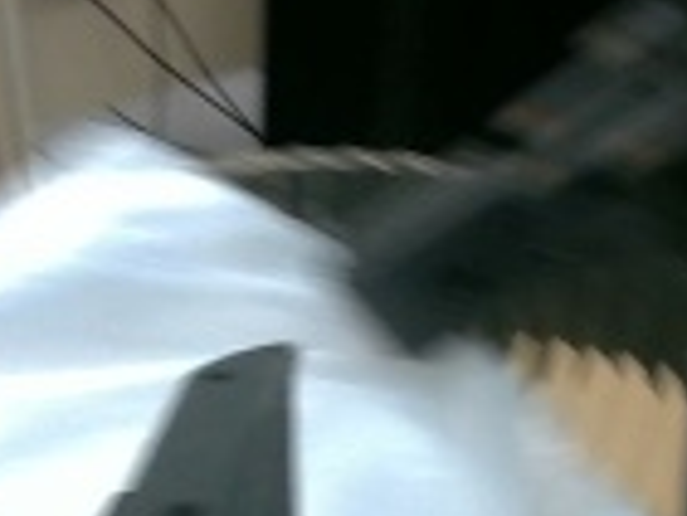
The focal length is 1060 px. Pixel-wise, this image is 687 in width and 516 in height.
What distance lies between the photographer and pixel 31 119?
1599 millimetres

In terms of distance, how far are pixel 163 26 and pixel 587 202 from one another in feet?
5.04

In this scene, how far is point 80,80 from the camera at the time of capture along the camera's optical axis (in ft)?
5.31

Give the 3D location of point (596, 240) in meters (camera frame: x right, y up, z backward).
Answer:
(0.045, 0.003, -0.187)

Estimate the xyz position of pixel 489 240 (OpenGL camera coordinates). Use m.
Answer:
(0.027, 0.003, -0.192)

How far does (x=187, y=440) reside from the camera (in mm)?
98

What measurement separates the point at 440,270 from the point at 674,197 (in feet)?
0.14

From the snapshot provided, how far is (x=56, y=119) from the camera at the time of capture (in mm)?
1629

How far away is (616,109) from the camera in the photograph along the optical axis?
184 mm

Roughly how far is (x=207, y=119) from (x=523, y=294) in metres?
1.70

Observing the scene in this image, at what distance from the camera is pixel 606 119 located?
0.601 feet

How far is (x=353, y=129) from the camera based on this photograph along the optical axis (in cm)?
157.3

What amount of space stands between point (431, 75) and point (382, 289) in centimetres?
130.4

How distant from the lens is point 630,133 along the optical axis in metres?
0.18

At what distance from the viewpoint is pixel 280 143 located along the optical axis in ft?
5.42

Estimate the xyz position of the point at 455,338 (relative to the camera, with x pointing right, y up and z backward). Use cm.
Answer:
(2.2, -1.6, -20.2)
